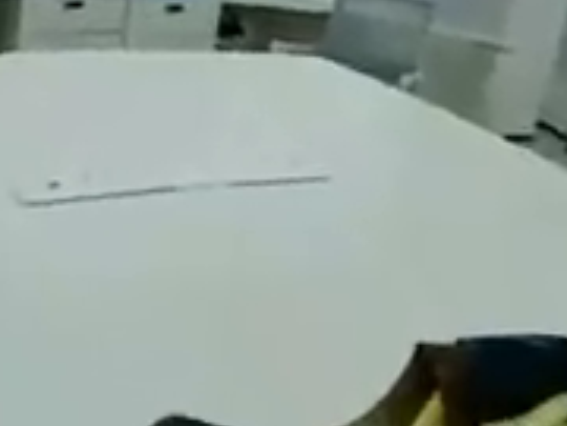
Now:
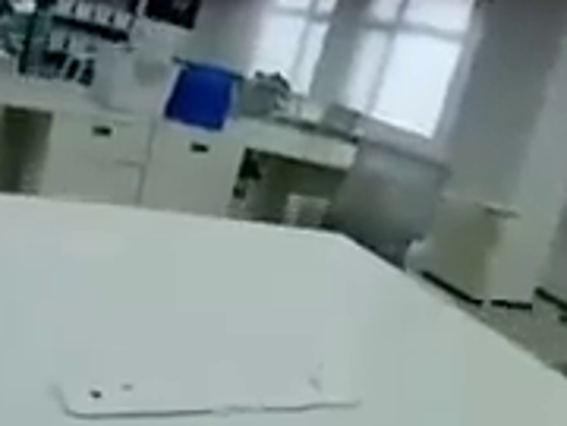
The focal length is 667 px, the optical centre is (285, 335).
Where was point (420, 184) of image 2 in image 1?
[407, 23]
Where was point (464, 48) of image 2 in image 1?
out of view
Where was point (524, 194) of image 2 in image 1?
[515, 29]
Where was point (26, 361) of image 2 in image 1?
out of view
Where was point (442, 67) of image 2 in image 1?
out of view
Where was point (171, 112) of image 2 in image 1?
out of view
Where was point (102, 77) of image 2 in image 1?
out of view
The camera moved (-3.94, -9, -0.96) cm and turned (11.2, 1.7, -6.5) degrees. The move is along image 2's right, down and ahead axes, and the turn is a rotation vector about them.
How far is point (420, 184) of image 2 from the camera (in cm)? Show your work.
Same point in image 1: (407, 23)
Lens distortion: too large to triangulate
Depth ≈ 275.8 cm
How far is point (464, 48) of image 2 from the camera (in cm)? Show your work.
Same point in image 1: out of view, so can't triangulate
Depth ≈ 531.1 cm
